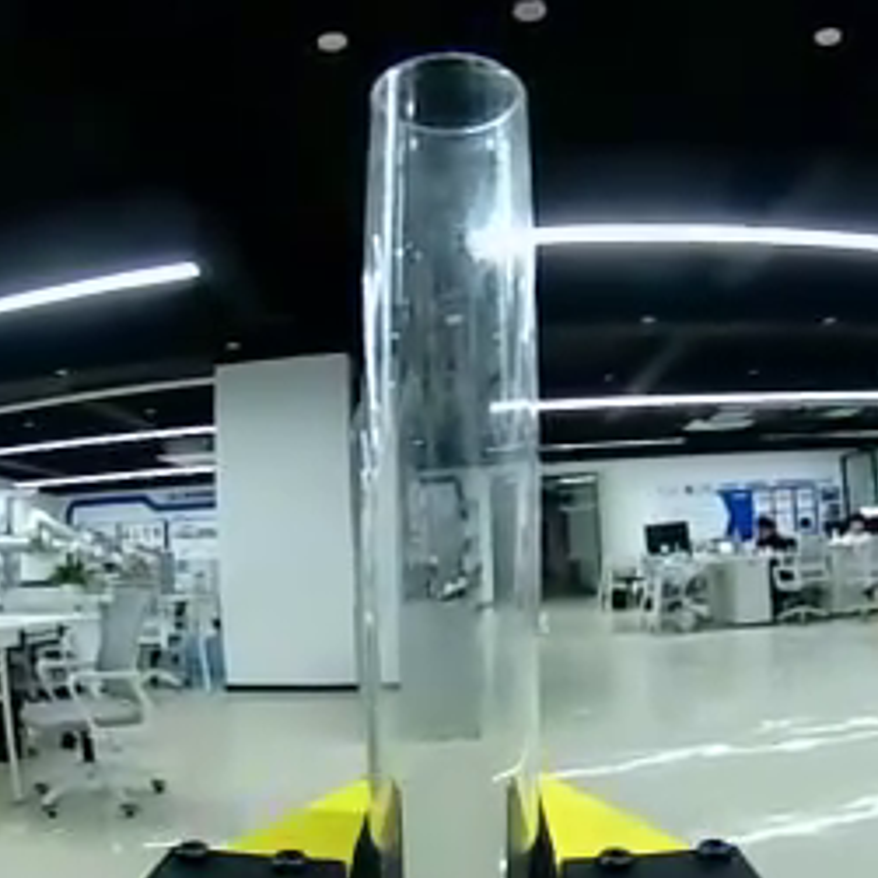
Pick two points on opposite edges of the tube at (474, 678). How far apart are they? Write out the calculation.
Real size ≈ 2.4 cm
Edges: (362, 678), (536, 678)
Size in pixels = 536 - 362 = 174 px
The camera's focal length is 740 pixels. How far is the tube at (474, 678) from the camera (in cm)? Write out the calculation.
Depth = focal length × real size / size in pixels = 740 × 2.4 / 174 = 10.2 cm
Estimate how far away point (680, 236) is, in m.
3.646
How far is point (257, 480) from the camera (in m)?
4.930
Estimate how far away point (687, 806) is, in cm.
248.9
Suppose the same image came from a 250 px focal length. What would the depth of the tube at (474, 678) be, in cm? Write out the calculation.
Depth = focal length × real size / size in pixels = 250 × 2.4 / 174 = 3.4 cm
